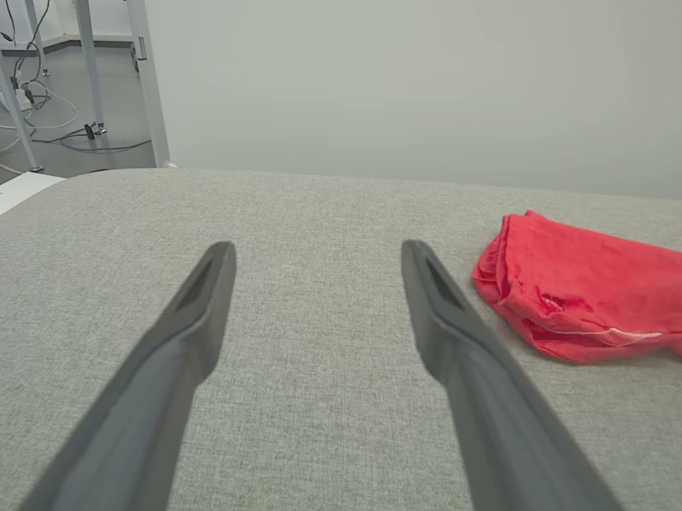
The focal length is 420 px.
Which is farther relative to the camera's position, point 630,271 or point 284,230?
point 284,230

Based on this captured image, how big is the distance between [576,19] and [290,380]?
0.601 m

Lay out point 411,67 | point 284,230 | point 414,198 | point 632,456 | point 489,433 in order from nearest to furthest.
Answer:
point 489,433 < point 632,456 < point 284,230 < point 414,198 < point 411,67

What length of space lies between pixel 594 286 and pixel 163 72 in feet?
2.134

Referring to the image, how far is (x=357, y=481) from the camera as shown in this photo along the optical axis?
0.649 feet

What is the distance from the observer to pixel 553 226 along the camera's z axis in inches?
12.11

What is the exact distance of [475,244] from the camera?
34.9 cm

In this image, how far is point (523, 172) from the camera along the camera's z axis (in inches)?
27.03

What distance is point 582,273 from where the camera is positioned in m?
0.281

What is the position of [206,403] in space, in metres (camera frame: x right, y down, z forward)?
(-0.071, 0.079, 0.220)

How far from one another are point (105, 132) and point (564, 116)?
1534mm

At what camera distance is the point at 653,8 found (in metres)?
0.537

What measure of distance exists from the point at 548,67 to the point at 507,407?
0.652m

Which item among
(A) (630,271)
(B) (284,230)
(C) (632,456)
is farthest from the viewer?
(B) (284,230)

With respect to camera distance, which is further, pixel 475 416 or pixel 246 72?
pixel 246 72

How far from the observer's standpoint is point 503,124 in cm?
64.3

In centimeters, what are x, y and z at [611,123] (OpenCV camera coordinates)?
(39.9, -19.6, 63.1)

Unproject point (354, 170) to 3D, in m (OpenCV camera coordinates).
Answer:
(0.023, -0.146, 0.704)

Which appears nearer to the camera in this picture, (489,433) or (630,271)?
(489,433)

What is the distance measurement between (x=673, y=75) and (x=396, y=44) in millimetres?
383

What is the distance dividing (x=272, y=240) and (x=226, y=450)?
17.0cm

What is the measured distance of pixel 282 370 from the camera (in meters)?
0.238

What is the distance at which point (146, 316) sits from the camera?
0.862 ft
